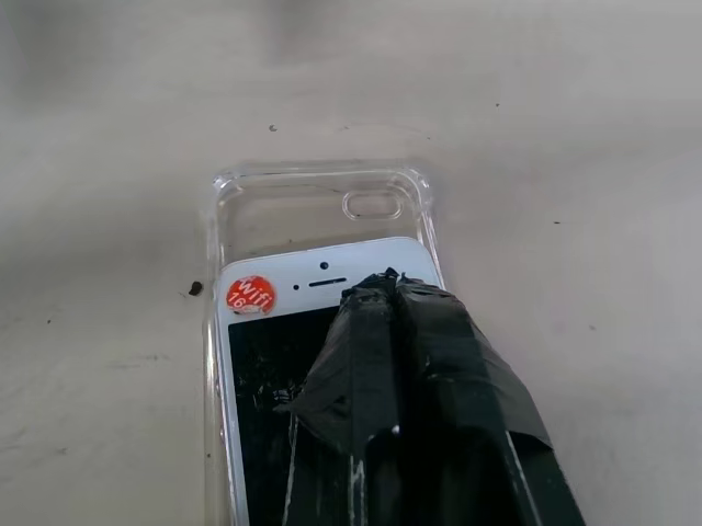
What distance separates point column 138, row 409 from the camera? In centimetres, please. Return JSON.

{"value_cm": 10.0}

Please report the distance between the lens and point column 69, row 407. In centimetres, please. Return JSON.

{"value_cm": 9.8}

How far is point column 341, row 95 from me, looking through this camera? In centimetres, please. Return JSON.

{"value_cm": 13.0}

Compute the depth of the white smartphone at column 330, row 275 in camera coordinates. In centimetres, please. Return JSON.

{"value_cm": 10.4}

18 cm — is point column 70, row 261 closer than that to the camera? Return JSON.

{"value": true}

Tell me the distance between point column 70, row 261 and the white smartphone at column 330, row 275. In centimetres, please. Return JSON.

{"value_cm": 6.6}

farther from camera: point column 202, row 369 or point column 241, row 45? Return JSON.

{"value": "point column 241, row 45"}

